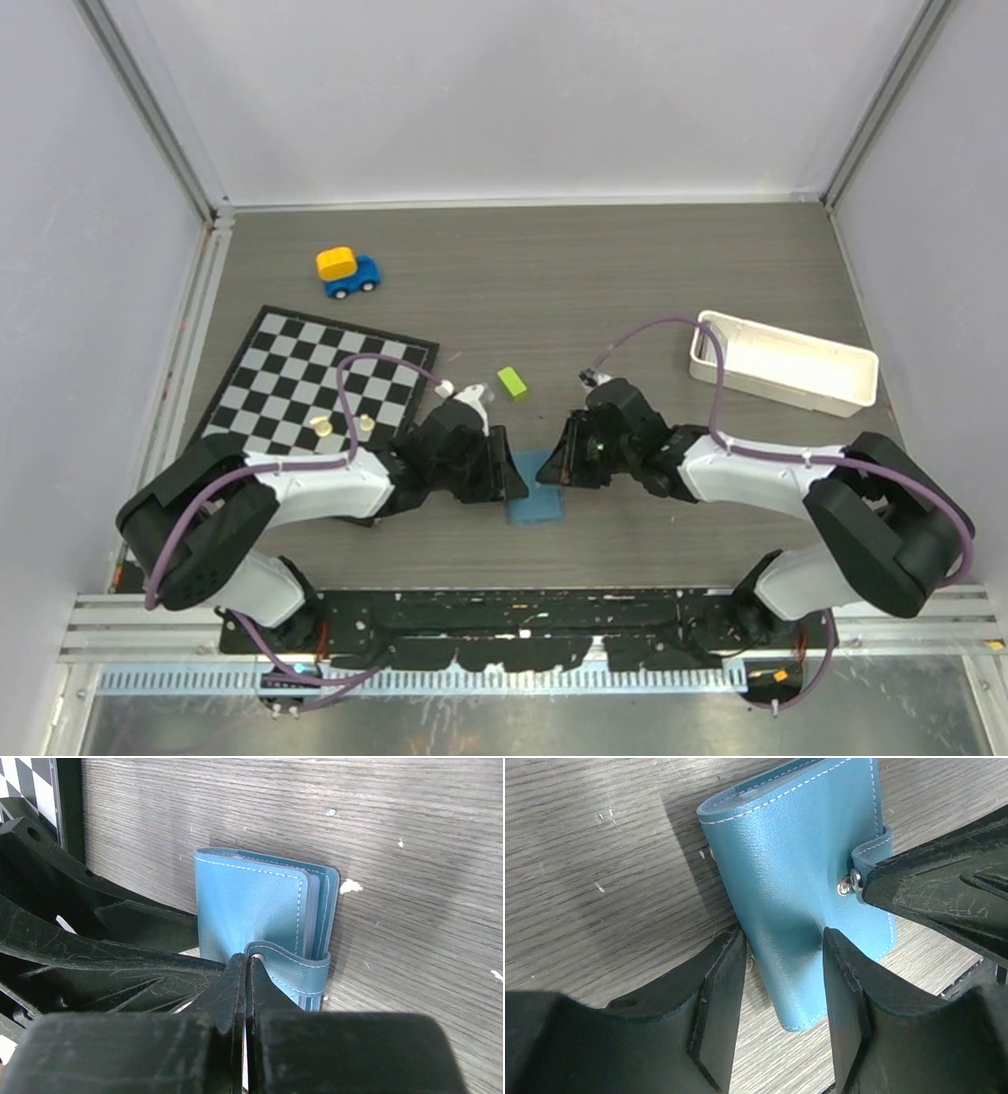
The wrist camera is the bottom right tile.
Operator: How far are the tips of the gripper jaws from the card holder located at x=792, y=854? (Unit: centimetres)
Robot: ~3.7 cm
